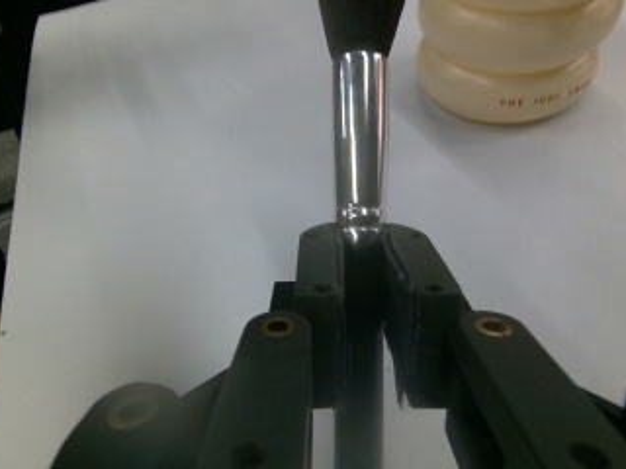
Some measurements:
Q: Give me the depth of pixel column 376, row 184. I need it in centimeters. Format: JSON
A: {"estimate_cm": 8.7}
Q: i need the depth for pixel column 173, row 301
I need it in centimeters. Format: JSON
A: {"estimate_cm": 20.2}
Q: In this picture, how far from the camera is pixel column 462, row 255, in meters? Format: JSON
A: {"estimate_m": 0.194}
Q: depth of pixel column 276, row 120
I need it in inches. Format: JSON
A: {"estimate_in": 11.0}
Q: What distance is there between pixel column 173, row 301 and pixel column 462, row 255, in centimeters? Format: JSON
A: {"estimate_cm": 13.7}
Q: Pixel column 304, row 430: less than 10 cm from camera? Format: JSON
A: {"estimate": true}
